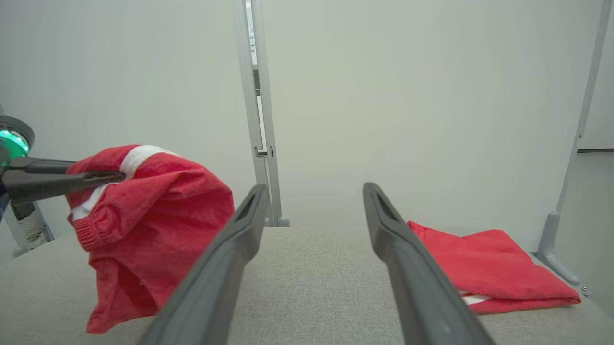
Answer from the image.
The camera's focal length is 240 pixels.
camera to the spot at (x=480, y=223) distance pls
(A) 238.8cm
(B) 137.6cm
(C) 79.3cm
C

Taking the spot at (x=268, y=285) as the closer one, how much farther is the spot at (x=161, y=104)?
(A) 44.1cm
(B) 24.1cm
A

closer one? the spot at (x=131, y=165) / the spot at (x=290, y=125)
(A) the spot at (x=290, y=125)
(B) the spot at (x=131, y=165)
B

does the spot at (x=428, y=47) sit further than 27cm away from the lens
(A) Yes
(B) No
A

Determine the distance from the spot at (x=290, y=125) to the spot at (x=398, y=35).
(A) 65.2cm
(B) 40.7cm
B

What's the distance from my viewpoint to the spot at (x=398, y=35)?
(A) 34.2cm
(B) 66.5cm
B

